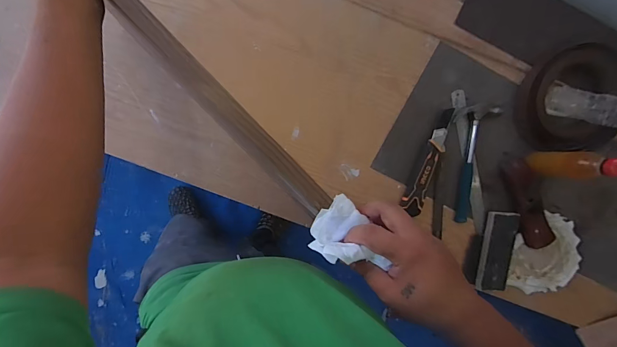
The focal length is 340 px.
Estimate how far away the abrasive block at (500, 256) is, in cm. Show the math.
Edge pixels: (504, 212), (489, 290)
Actual span across the line of sight: about 17.5 cm
Span in pixels = sqrt((504 - 489)^2 + (290 - 212)^2) = 79 px
Distance = focal length * actual span / span in pixels = 340 * 17.5 / 79 = 75.3 cm
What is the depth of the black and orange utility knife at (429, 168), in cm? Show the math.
Edge pixels: (449, 108), (408, 214)
Actual span across the line of sight: about 23.9 cm
Span in pixels = sqrt((449 - 408)^2 + (214 - 108)^2) = 114 px
Distance = focal length * actual span / span in pixels = 340 * 23.9 / 114 = 71.3 cm
